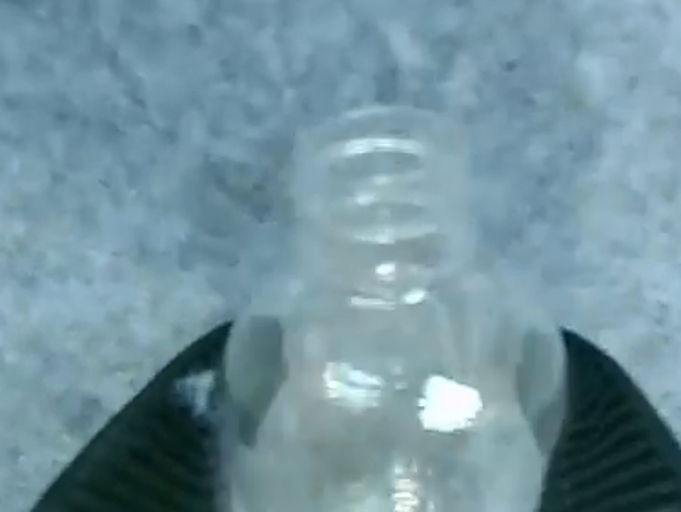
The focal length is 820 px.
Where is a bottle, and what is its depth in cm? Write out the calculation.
Location: (372, 387)
Opposite edges: (224, 366), (563, 366)
Size in pixels = 563 − 224 = 339 px
Physical size ≈ 4.5 cm
Distance from the camera = focal length × physical size ÷ size in pixels = 820 × 4.5 ÷ 339 = 10.9 cm
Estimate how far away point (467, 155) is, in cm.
11.2
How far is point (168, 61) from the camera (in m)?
0.107
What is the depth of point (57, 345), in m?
0.133
